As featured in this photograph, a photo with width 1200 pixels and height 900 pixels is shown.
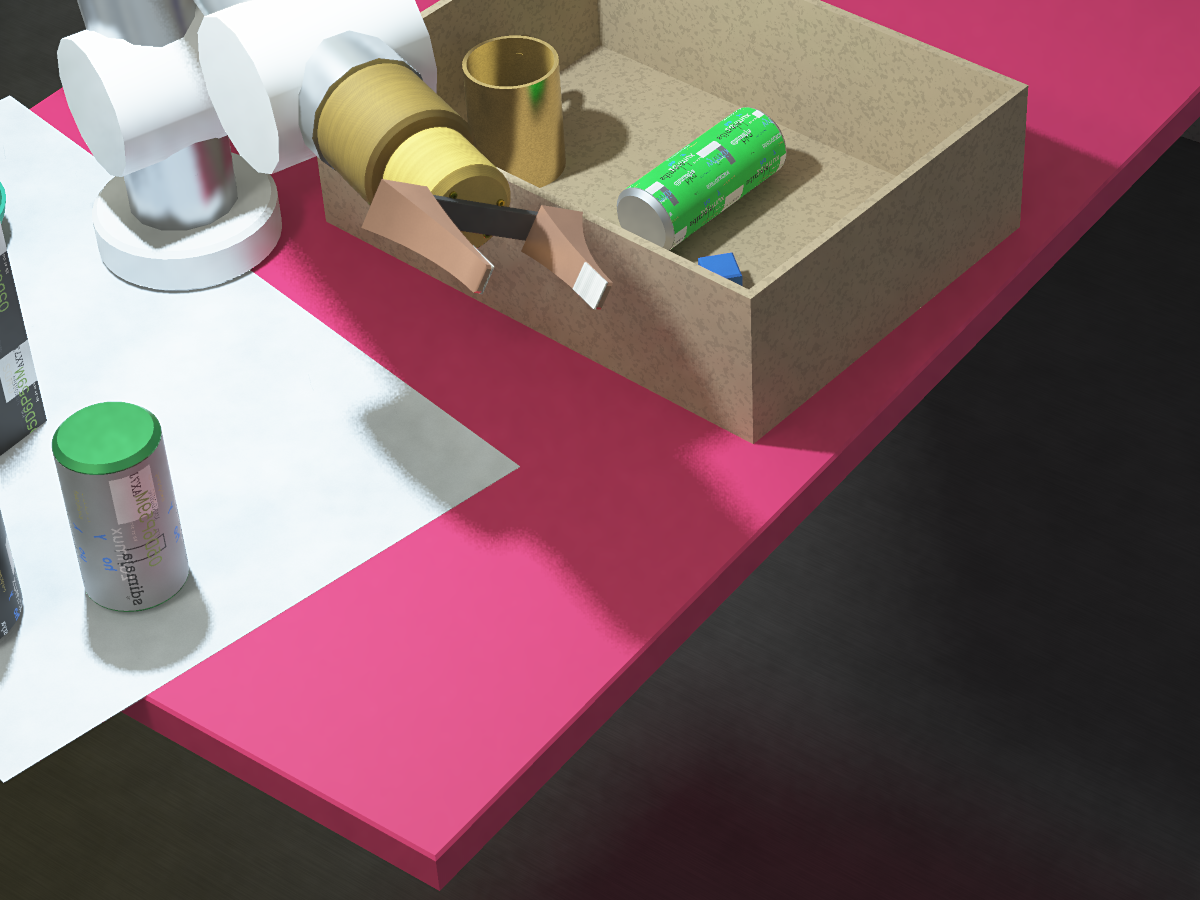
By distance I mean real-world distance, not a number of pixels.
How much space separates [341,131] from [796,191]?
50.5 cm

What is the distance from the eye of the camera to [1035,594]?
2.648 metres

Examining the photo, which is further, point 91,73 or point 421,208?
point 91,73

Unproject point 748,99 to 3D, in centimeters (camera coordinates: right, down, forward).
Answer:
(11.2, -26.4, 210.7)

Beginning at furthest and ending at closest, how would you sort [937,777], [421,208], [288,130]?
1. [937,777]
2. [288,130]
3. [421,208]

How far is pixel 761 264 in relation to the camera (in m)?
1.969

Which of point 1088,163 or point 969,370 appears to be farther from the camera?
point 969,370

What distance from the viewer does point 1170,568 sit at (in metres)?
2.665

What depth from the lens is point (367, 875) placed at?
242.7cm

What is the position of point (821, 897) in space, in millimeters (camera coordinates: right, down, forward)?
(188, 381, 2384)

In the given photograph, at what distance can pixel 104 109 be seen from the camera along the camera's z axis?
1.896 m

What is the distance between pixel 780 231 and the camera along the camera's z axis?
1997 mm

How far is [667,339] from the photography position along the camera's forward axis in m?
1.832

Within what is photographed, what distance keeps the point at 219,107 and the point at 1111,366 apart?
1.403 m

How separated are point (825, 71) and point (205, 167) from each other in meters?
0.453

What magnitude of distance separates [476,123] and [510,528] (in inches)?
14.90

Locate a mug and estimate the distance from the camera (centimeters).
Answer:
[517,106], 200.1 centimeters

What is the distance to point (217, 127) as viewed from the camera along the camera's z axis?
1931 millimetres
